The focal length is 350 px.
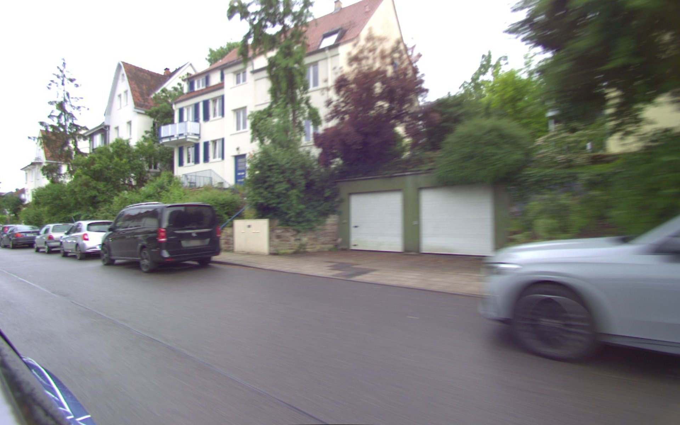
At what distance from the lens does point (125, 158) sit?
27.0 metres

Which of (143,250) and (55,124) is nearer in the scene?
(143,250)

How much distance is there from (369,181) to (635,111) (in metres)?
7.81

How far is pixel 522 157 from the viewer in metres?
9.98

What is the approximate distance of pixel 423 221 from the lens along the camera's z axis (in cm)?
1223

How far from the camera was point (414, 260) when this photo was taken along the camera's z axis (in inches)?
381

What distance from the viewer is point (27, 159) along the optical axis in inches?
2078

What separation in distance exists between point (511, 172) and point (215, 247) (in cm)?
880

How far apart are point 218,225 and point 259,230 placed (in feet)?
7.99

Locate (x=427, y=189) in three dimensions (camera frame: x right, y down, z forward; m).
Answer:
(3.18, -0.73, 12.16)

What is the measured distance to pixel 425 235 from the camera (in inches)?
479

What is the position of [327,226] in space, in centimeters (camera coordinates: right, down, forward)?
(-30, 57, 1397)

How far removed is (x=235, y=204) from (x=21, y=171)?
6386 centimetres

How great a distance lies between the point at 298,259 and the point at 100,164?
73.5ft

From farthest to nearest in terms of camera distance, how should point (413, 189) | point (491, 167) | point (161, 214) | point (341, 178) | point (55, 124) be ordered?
point (55, 124), point (341, 178), point (413, 189), point (491, 167), point (161, 214)

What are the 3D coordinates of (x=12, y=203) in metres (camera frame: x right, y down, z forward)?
(-46.92, -1.06, 51.40)

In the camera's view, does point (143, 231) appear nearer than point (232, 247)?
Yes

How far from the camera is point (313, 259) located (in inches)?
418

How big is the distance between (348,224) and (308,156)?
3102mm

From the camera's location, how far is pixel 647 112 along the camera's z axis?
26.9 ft

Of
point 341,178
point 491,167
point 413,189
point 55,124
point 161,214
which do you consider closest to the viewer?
point 161,214

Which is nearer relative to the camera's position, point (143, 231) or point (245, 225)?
point (143, 231)

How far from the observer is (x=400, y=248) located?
12774 mm
